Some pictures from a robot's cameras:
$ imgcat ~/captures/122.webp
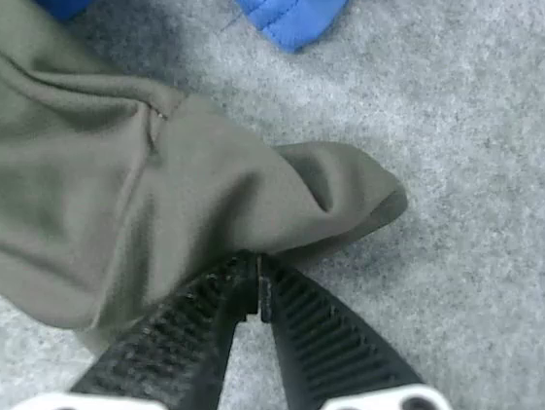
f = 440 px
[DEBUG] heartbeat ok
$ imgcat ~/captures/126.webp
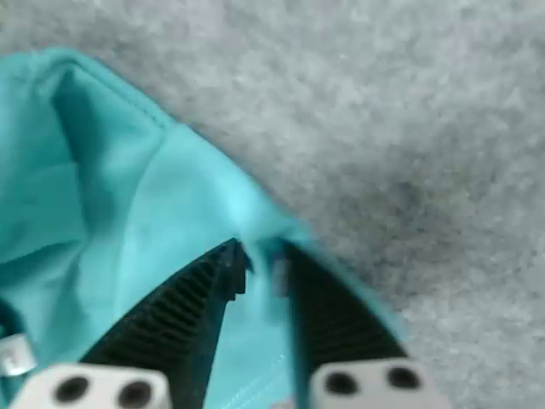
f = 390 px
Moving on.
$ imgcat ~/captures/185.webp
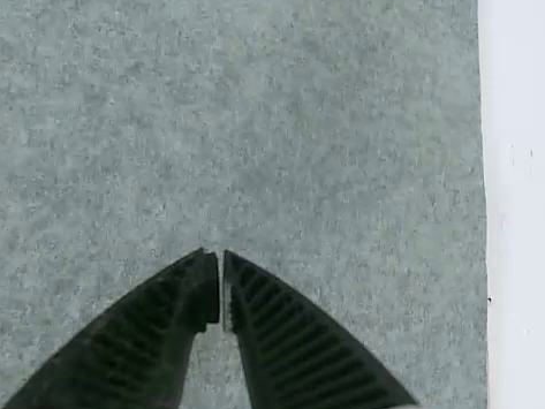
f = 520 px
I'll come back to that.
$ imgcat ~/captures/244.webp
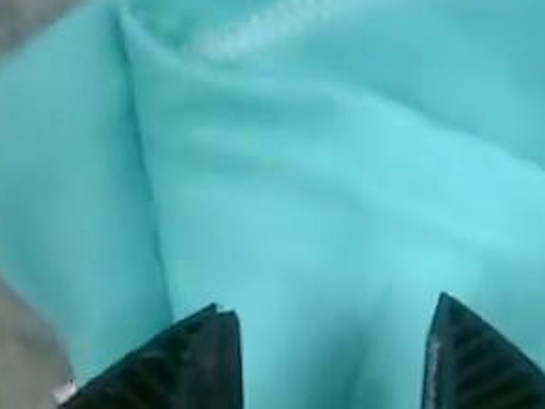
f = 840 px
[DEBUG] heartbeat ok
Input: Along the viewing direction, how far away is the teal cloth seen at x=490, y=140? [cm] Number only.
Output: 13.8
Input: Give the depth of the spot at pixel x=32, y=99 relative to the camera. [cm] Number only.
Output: 13.6
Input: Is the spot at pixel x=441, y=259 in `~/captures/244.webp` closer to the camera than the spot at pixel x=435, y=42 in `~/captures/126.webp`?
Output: no
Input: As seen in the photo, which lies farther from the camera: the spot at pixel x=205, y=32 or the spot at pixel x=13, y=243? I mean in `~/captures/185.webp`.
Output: spot at pixel x=205, y=32
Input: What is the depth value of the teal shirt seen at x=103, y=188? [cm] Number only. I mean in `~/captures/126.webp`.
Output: 11.5
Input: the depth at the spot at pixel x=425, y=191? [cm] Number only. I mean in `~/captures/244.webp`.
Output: 14.0
